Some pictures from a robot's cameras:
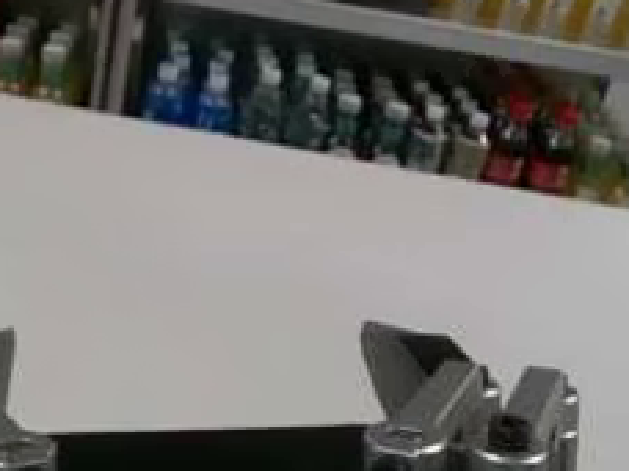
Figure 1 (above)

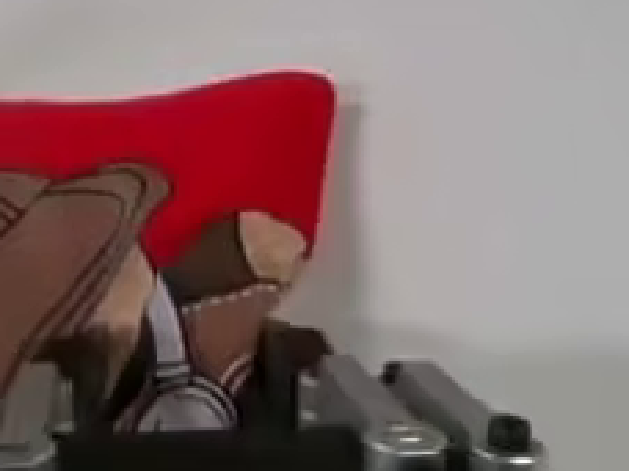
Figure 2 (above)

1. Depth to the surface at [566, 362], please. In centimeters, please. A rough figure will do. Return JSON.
{"answer_cm": 21}
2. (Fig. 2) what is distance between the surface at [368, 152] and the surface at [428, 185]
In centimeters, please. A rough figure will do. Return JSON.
{"answer_cm": 3}
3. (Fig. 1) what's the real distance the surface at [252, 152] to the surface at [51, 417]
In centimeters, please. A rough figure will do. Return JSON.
{"answer_cm": 31}
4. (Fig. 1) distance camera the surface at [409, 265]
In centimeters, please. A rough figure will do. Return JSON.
{"answer_cm": 53}
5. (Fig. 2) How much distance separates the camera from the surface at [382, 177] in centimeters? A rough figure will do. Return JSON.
{"answer_cm": 27}
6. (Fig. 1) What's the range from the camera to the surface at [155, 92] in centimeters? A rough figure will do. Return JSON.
{"answer_cm": 143}
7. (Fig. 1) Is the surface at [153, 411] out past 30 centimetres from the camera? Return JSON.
{"answer": true}
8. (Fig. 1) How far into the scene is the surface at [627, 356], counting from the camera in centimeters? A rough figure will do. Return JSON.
{"answer_cm": 50}
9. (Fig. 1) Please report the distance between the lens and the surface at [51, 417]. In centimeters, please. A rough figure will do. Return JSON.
{"answer_cm": 35}
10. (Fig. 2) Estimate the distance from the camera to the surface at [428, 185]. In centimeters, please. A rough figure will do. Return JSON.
{"answer_cm": 27}
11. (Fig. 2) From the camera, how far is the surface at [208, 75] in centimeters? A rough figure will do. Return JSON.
{"answer_cm": 34}
